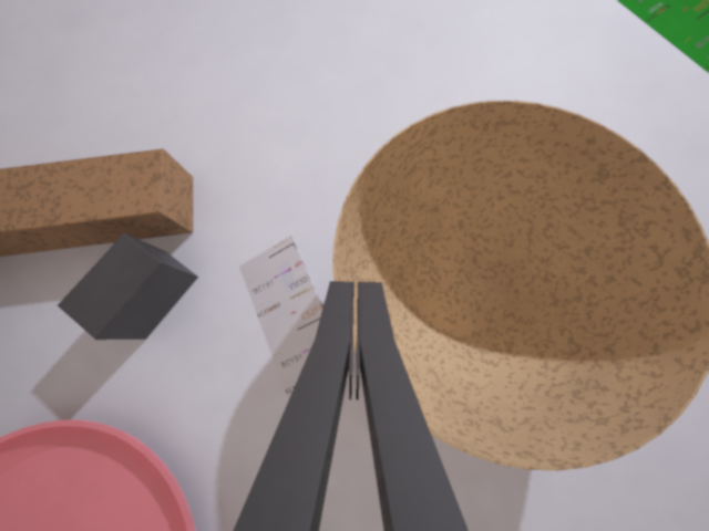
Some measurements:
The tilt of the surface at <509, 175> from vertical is 28°.
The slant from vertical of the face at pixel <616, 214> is 19°.
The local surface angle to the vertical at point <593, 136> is 2°.
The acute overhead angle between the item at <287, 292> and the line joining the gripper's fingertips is 65°.
